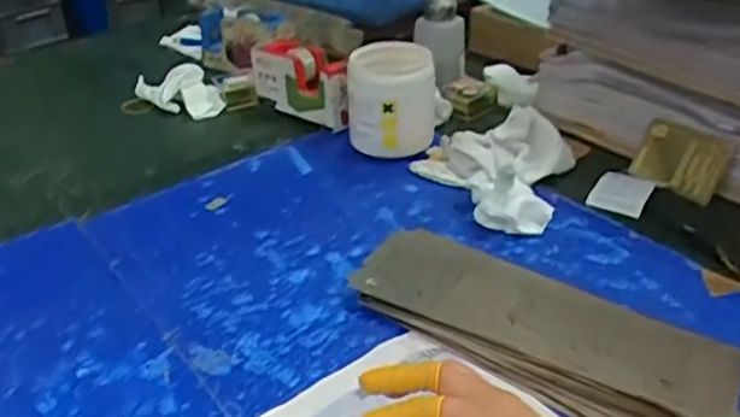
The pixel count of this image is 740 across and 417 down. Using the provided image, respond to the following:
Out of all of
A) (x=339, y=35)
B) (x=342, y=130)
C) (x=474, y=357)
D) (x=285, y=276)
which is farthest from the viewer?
(x=339, y=35)

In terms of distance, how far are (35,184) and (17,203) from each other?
0.116 feet

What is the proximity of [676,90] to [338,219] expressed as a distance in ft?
1.146

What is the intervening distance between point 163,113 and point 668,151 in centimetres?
58.4

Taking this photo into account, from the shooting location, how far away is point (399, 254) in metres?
0.580

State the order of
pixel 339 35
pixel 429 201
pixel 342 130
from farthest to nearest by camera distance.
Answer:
pixel 339 35 → pixel 342 130 → pixel 429 201

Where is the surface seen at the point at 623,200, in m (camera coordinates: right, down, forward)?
(0.245, -0.008, 0.684)

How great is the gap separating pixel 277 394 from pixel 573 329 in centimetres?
21.8

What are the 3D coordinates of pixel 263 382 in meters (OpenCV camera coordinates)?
(-0.077, 0.126, 0.513)

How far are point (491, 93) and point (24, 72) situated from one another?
70.3 centimetres

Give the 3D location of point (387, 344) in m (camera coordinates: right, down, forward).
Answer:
(0.013, 0.102, 0.532)

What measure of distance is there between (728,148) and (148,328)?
55.4cm

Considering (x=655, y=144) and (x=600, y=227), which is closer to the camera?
(x=600, y=227)

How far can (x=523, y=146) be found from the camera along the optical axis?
0.717 metres

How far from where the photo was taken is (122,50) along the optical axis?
106.1cm

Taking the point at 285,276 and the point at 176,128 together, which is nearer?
the point at 285,276

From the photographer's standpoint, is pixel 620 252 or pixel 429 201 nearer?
pixel 620 252

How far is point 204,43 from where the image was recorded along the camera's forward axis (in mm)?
977

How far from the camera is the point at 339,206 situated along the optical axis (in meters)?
0.681

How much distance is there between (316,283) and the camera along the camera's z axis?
1.961ft

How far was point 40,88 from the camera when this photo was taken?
997 millimetres

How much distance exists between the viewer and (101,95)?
36.97 inches

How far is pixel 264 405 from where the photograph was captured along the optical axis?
49.3cm
